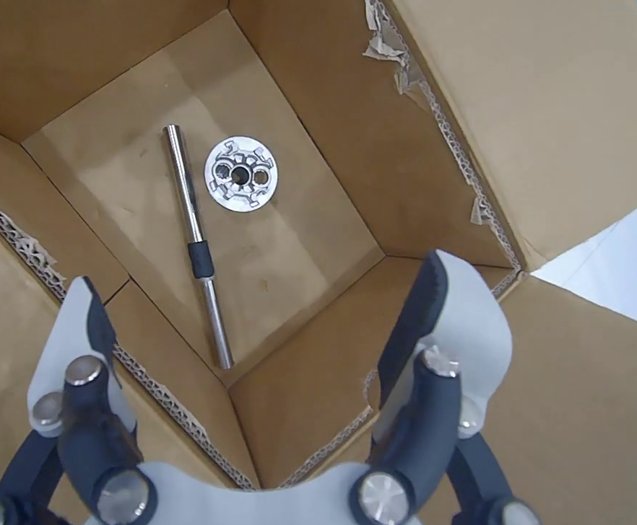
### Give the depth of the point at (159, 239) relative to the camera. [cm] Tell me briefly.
About 30 centimetres.

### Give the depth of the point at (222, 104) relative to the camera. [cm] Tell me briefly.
About 30 centimetres.

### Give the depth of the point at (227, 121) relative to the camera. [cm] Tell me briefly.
About 31 centimetres.

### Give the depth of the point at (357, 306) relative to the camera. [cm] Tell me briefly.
About 33 centimetres.

